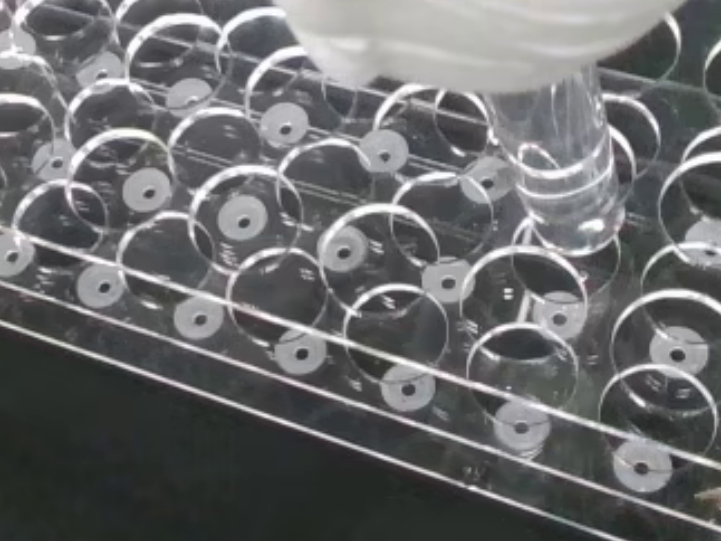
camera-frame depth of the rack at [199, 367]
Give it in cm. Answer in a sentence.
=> In this image, the depth of the rack at [199, 367] is roughly 28.5 cm.
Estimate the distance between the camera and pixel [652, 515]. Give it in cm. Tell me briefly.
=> Pixel [652, 515] is at a depth of 26.4 cm.
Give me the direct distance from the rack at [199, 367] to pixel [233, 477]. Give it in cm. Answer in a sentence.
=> A straight line from the rack at [199, 367] to pixel [233, 477] would be 2.5 cm long.
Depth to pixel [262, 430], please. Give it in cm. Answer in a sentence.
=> In this image, the depth of pixel [262, 430] is roughly 28.0 cm.
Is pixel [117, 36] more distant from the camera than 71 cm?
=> no
